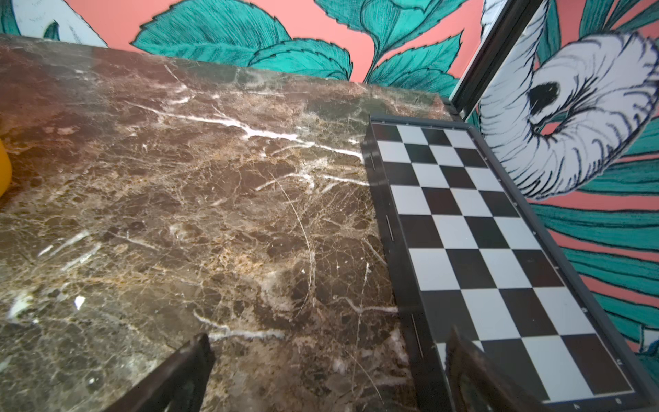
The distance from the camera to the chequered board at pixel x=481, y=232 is 18 centimeters.
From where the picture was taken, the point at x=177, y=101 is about 27 centimeters away.
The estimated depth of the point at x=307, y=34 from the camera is 36 centimeters.
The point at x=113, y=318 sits 14 centimeters from the camera.
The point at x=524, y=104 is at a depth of 33 centimeters.
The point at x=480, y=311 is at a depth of 14 centimeters.
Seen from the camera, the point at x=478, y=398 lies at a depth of 8 centimeters.
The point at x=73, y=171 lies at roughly 20 centimeters from the camera.
